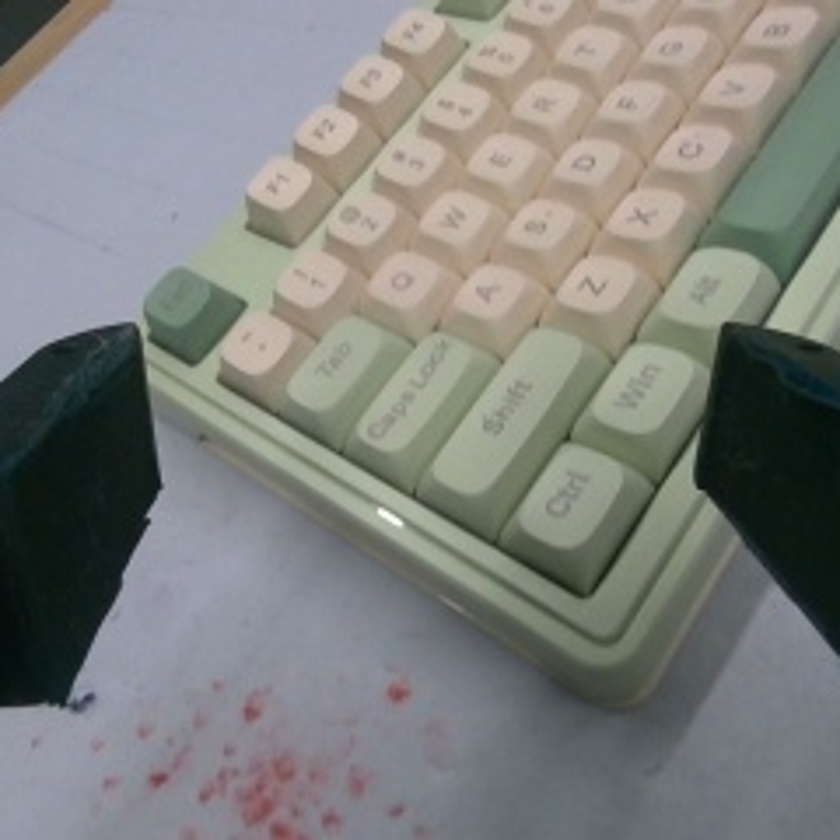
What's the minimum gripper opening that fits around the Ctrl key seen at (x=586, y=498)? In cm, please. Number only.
1.6

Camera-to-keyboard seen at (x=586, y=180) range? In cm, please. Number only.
15.9

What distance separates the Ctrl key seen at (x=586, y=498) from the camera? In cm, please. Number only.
12.5

